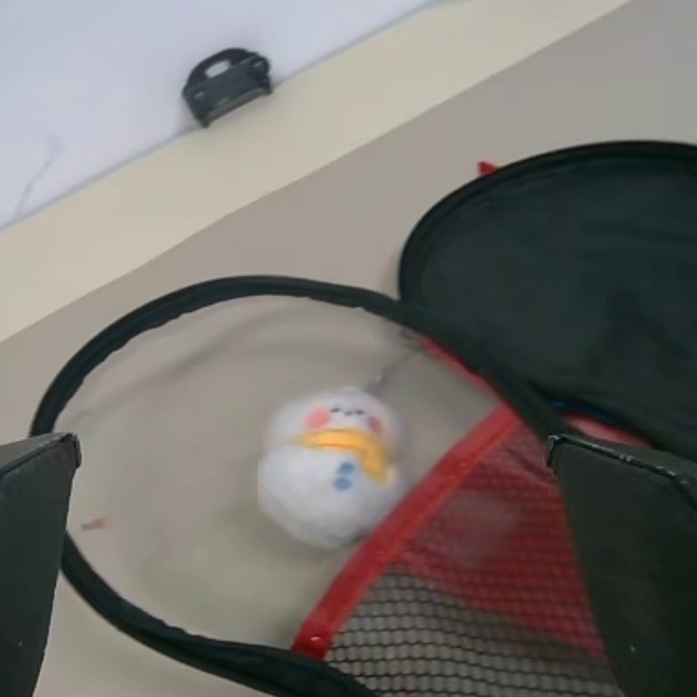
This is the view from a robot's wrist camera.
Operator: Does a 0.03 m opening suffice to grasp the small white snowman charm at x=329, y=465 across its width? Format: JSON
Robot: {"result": false}
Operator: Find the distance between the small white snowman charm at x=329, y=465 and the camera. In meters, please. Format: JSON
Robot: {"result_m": 0.254}
